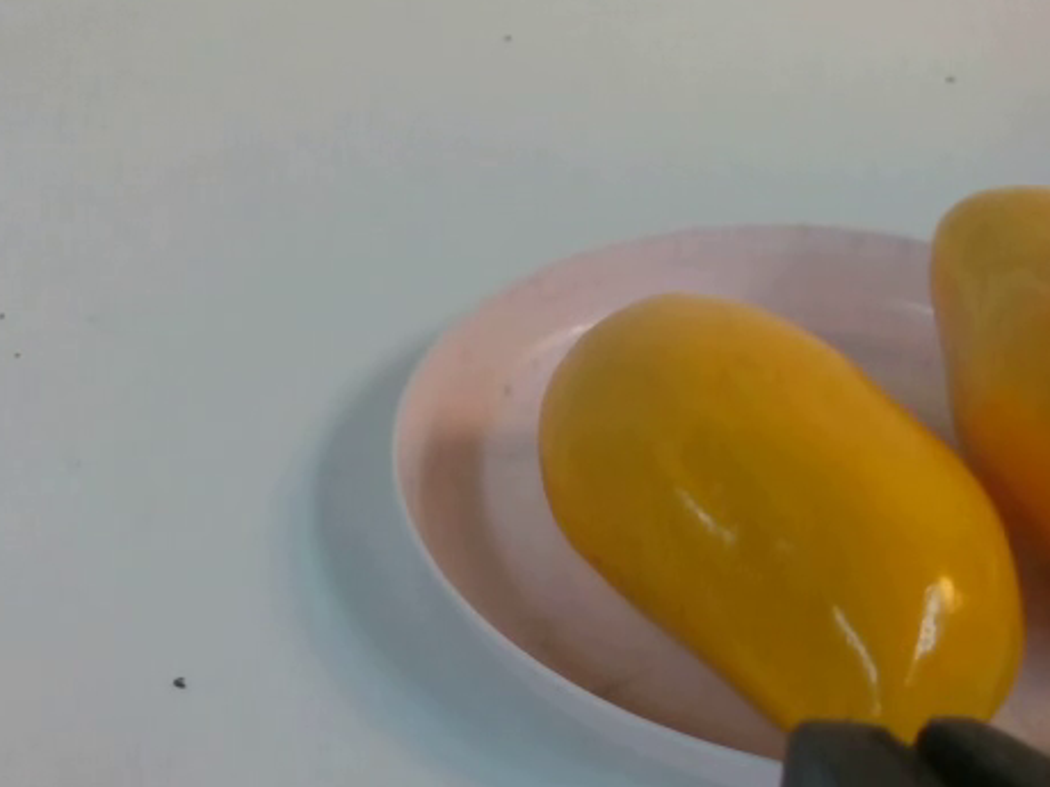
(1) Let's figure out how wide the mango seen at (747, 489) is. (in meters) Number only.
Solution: 0.060
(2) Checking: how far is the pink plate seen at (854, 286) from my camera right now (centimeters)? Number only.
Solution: 36.3
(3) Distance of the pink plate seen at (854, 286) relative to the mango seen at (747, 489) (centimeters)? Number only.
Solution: 14.4
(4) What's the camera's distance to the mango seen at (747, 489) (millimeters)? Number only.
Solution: 245
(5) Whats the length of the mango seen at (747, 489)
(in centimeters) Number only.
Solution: 10.9
